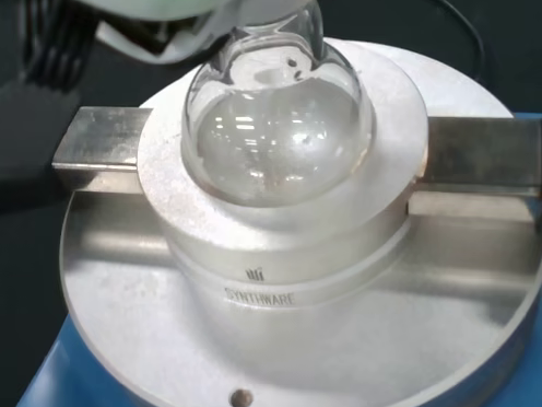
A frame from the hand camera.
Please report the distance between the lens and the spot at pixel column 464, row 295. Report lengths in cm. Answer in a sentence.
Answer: The spot at pixel column 464, row 295 appears at a camera distance of 18.1 cm.
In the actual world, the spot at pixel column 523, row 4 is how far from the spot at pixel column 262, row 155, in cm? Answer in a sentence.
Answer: In the real scene, the spot at pixel column 523, row 4 and the spot at pixel column 262, row 155 are separated by 26.8 cm, point to point.
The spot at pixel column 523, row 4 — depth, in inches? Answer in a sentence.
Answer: From where the picture was taken, the spot at pixel column 523, row 4 is about 14.8 in away.
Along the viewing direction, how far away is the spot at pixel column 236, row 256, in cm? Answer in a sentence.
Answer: The camera is separated from the spot at pixel column 236, row 256 by 17.2 cm.
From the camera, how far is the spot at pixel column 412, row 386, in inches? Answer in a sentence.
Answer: The camera sees the spot at pixel column 412, row 386 at a depth of 6.6 in.
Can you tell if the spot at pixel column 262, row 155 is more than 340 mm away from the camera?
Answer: no
